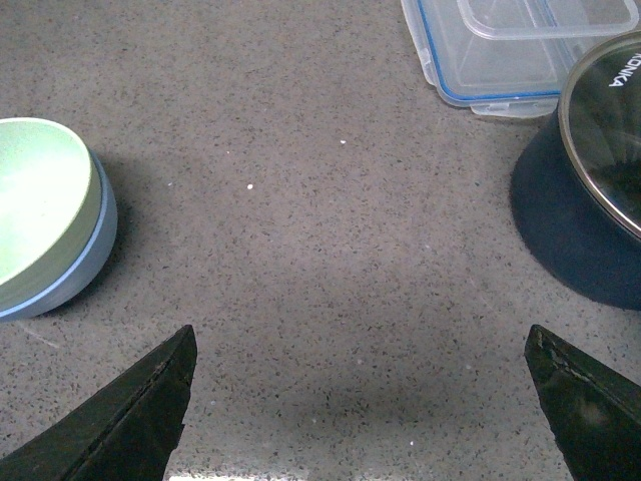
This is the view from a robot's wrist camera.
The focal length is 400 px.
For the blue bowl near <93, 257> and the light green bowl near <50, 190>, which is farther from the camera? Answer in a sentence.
Between the blue bowl near <93, 257> and the light green bowl near <50, 190>, the more distant from the lens is the light green bowl.
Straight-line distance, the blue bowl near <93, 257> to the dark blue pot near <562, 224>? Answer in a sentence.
The dark blue pot near <562, 224> lies at a distance from the blue bowl near <93, 257> of about 0.290 meters.
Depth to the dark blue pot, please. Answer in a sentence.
From the lens, the dark blue pot is about 0.249 meters away.
